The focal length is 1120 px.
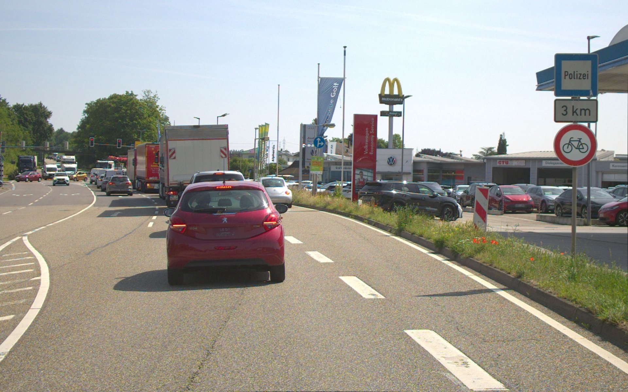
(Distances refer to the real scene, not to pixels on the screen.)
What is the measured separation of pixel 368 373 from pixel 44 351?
319 centimetres

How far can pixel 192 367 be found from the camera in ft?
29.3

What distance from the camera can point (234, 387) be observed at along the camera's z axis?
8.06m

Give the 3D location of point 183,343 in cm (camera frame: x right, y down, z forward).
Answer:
(-118, 138, 1030)

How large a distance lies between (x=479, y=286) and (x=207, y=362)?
6.76 metres

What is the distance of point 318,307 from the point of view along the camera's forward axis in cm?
1300

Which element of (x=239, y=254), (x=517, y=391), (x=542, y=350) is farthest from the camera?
(x=239, y=254)

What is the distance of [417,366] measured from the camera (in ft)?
29.2

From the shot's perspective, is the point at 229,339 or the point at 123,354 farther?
the point at 229,339

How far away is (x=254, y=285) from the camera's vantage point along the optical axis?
51.7 feet

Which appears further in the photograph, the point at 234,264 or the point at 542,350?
the point at 234,264

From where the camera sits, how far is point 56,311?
43.0 feet

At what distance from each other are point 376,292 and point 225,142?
3250 cm

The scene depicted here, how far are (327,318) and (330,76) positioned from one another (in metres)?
51.4

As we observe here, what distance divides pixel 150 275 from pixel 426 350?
8.90 metres

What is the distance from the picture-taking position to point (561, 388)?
25.8 feet

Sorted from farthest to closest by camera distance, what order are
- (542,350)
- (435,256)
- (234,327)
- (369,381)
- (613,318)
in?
(435,256)
(234,327)
(613,318)
(542,350)
(369,381)

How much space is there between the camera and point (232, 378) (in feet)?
27.8

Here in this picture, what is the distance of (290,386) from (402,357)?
152 centimetres

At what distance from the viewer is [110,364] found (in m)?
9.27

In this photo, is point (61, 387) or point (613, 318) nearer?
point (61, 387)

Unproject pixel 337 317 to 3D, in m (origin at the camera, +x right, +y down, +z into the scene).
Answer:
(0.28, 1.34, 12.05)

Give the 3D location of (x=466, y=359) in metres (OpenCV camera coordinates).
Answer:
(1.26, 1.36, 9.15)
